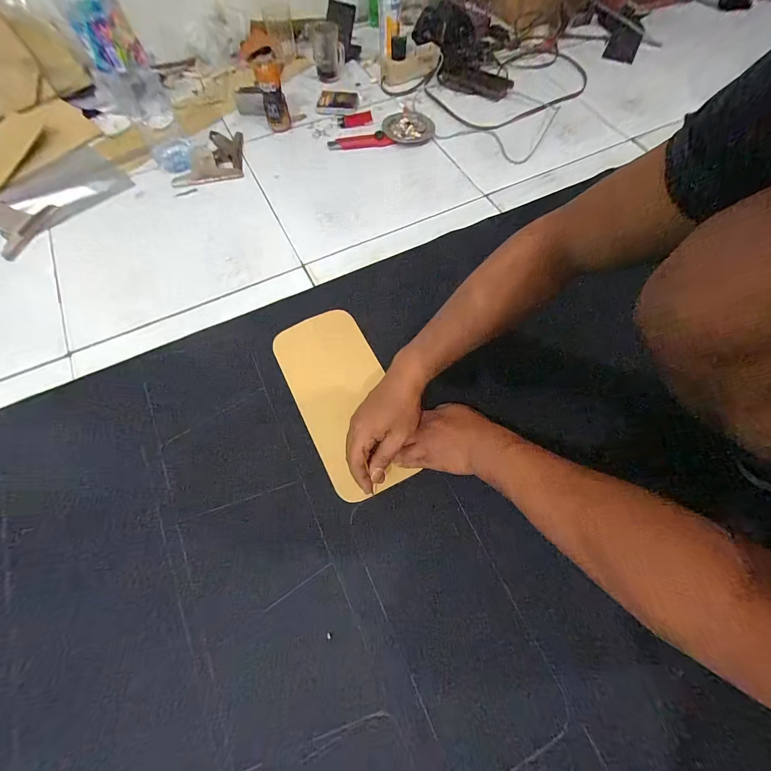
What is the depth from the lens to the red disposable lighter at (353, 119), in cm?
78.2
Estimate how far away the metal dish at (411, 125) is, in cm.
77.5
